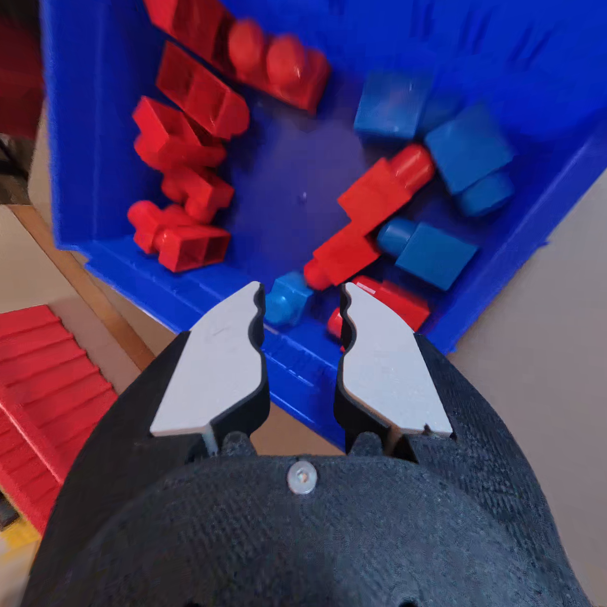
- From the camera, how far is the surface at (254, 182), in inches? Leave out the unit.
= 9.0
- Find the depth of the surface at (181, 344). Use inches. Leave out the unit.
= 3.4
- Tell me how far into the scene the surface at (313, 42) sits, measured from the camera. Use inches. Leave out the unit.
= 6.6
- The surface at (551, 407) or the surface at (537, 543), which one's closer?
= surface at (537, 543)
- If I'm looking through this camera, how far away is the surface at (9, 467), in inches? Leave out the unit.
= 16.7
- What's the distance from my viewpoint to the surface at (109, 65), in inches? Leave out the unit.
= 6.8
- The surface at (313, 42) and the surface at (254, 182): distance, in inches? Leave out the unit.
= 4.0
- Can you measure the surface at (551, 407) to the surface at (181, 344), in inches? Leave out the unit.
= 10.3
